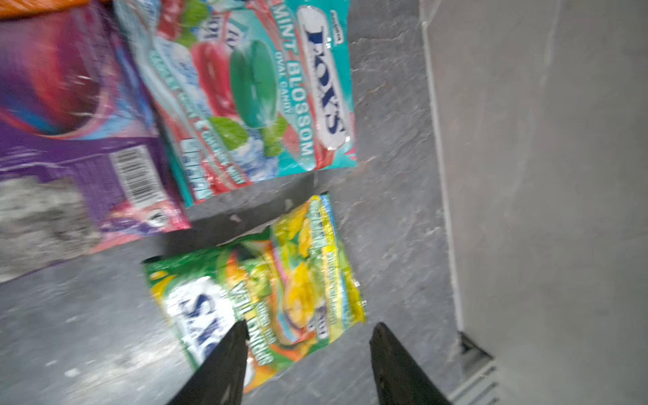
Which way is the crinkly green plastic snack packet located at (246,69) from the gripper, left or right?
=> left
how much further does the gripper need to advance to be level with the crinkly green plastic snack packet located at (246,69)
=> roughly 4.2 in
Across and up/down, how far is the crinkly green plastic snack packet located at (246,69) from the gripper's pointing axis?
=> left 1.8 in, then up 3.7 in
